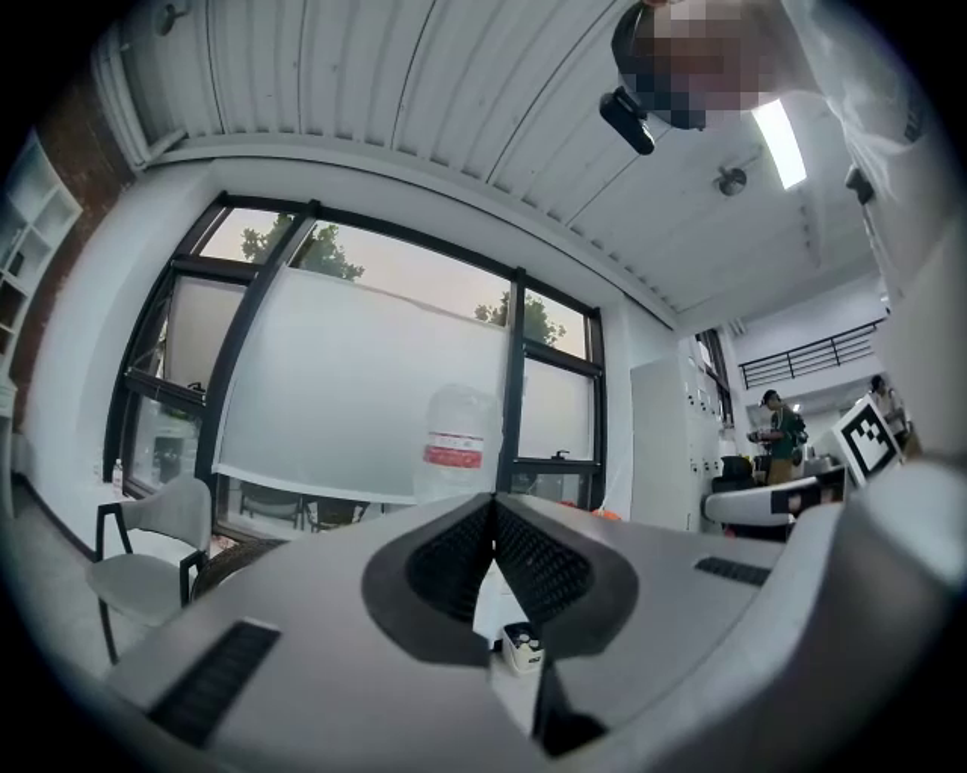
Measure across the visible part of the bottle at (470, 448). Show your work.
Actual size ≈ 24.2 cm
Edges: (425, 442), (497, 452)
Apparent size = √((497 − 425)² + (452 − 442)²) = 73 px
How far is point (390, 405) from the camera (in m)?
1.23
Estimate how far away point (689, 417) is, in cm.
119.9
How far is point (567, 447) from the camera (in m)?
1.66
